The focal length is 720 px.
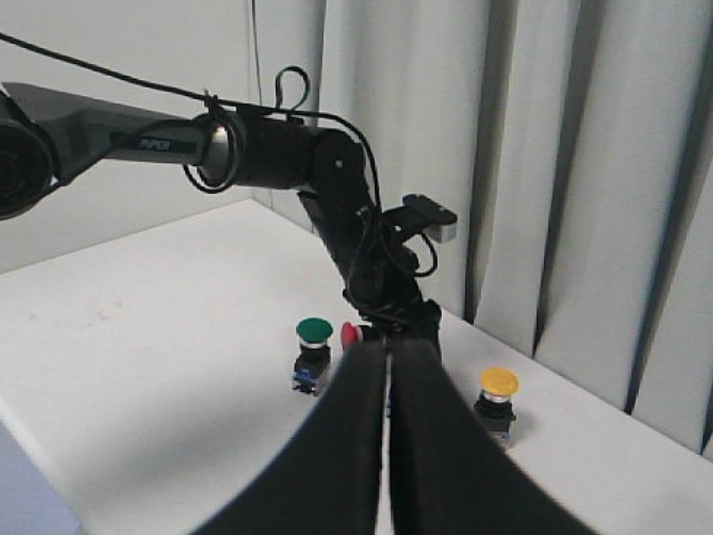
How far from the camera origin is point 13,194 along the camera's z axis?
1.315ft

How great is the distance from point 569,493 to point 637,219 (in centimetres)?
27.2

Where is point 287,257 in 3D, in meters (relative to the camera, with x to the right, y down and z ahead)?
(-0.097, -0.015, 1.027)

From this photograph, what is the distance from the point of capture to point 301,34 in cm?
94.2

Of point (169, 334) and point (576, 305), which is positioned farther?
point (169, 334)

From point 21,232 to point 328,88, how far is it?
16.88 inches

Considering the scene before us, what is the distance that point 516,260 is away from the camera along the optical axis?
821 mm

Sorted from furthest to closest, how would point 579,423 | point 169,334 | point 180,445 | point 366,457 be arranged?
point 169,334 → point 579,423 → point 180,445 → point 366,457

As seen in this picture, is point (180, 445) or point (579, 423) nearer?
point (180, 445)

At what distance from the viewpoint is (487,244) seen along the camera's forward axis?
86.5 centimetres

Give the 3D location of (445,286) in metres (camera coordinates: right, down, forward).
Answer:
(0.117, 0.025, 0.940)

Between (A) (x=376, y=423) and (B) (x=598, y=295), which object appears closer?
(A) (x=376, y=423)

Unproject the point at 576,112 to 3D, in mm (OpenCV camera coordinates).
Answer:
(227, -159, 726)

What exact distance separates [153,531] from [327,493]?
0.618 meters

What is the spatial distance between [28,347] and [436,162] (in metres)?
0.504

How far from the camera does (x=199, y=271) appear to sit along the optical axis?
3.210 feet

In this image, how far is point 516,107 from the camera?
0.730 m

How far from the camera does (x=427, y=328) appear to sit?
2.101ft

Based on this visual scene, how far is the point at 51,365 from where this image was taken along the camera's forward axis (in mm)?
797

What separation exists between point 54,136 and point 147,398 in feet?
1.340

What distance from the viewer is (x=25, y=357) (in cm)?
80.5

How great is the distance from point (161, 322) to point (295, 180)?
1.345ft

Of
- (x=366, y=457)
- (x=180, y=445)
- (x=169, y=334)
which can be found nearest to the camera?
(x=366, y=457)
